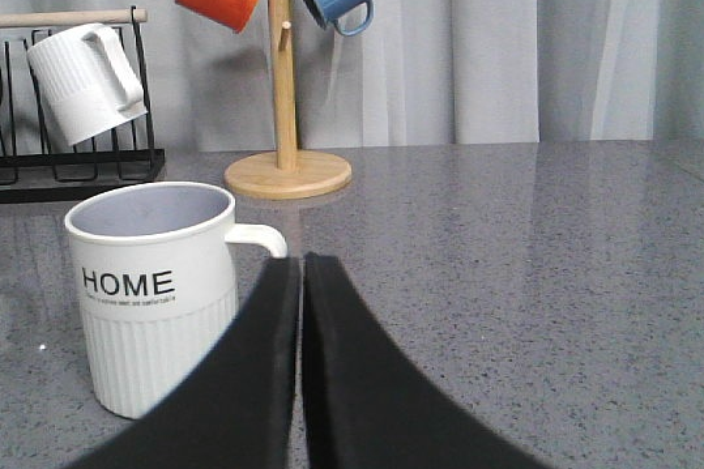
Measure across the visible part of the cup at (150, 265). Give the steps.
Physical size ≈ 10.1 cm
Edges: (86, 347), (215, 185)
Size in pixels = √((215 - 86)² + (347 - 185)²) = 207 px
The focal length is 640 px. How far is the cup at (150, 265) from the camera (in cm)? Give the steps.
Distance from the camera = focal length × physical size / size in pixels = 640 × 10.1 / 207 = 31.2 cm
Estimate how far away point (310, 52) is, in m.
0.766
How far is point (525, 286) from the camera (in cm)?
43.2
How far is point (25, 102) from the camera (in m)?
0.748
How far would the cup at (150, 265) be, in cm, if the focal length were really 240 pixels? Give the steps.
Distance from the camera = focal length × physical size / size in pixels = 240 × 10.1 / 207 = 11.7 cm
